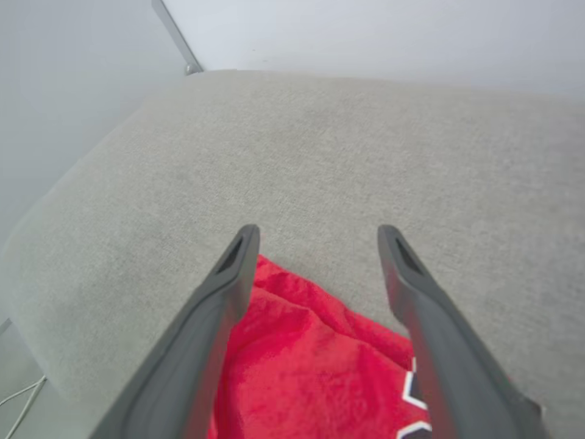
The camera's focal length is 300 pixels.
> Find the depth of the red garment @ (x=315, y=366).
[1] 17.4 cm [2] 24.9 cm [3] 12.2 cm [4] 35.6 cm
1
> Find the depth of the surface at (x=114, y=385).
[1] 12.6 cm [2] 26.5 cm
2
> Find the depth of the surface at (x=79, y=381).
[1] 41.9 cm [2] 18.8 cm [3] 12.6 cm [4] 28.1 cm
4
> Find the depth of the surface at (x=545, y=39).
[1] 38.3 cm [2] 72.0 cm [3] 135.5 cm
1
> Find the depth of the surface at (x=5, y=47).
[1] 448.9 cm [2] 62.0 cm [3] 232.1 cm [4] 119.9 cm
2
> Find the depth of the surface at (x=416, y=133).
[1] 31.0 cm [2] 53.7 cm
1
